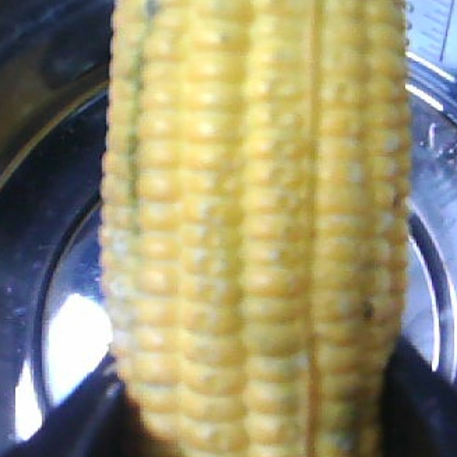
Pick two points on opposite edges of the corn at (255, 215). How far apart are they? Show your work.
Physical size ~ 4.1 cm
Edge pixels: (104, 215), (404, 215)
Apparent size = 404 - 104 = 300 px
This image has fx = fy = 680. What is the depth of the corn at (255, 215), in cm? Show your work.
Distance from the camera = focal length * physical size / apparent size = 680 * 4.1 / 300 = 9.3 cm
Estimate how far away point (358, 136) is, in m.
0.089
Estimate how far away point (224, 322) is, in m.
0.085
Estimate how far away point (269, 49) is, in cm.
8.7
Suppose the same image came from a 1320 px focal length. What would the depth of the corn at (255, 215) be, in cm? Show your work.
Distance from the camera = focal length * physical size / apparent size = 1320 * 4.1 / 300 = 18.0 cm
